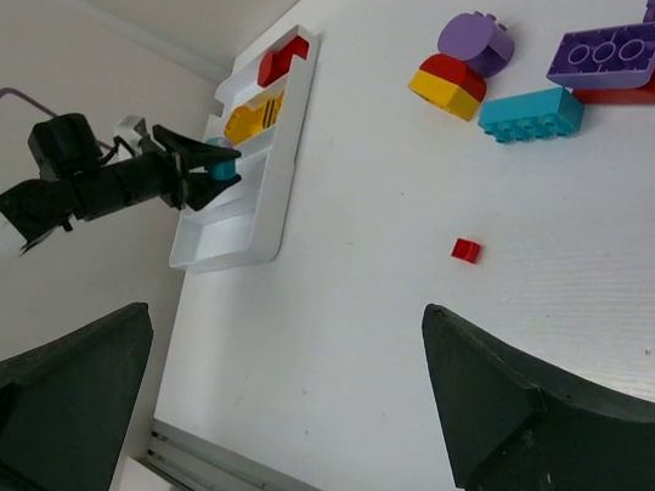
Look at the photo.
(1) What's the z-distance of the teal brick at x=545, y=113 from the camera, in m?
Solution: 0.322
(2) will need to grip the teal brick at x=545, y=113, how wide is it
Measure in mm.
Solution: 34
